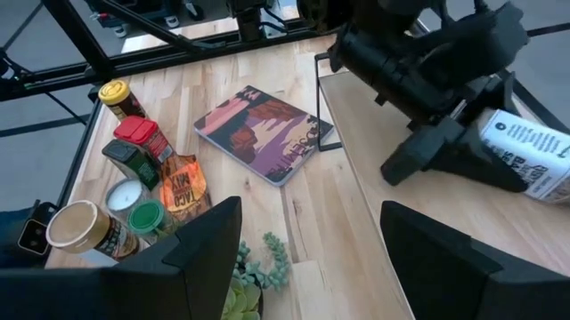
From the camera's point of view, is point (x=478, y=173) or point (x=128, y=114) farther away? Point (x=128, y=114) is deeper.
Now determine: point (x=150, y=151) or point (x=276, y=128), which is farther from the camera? That would be point (x=276, y=128).
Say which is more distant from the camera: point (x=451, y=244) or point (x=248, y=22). point (x=248, y=22)
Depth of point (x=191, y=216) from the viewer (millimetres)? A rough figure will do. The depth is 440 millimetres.
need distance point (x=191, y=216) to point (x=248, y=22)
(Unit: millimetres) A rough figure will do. Looks like 454 millimetres.
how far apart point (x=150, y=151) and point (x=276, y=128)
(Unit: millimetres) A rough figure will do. About 213 millimetres apart.
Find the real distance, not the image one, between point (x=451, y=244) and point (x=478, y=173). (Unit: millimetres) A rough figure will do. I'd say 217 millimetres.
